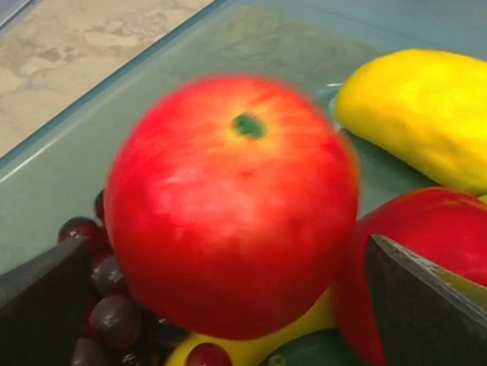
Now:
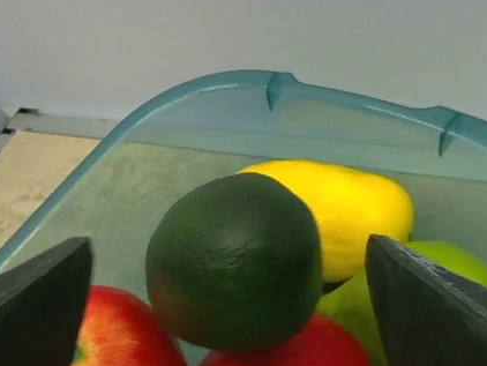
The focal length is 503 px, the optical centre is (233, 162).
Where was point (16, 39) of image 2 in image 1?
out of view
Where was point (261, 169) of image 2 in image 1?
[414, 53]
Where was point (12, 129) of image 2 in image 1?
out of view
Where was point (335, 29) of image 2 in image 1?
out of view
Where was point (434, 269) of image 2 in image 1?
on the gripper
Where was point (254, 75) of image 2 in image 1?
out of view
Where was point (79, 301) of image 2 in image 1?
on the gripper
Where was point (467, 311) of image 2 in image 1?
on the gripper
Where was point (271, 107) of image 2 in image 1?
out of view
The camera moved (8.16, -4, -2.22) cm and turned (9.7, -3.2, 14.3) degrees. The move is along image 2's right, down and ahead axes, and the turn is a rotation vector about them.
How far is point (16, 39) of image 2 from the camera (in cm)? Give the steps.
Same point in image 1: out of view, so can't triangulate
Depth by eye: about 43.0 cm
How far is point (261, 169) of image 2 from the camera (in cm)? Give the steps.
Same point in image 1: (414, 53)
Lens distortion: small
Without the rotation = (414, 53) rotated by (-9.7, 3.2, -14.3) degrees = (418, 94)
Disparity in x = 418 - 261 = 157 px
Pixels from centre = 418 - 233 = 185 px
Depth = (focal length * move right - pixels from centre * move ahead) / disparity = (503 * 8.16 - 185 * (-2.22)) / 157 = (4104.48 - (-410.7)) / 157 = 4515.18 / 157 = 28.8 cm
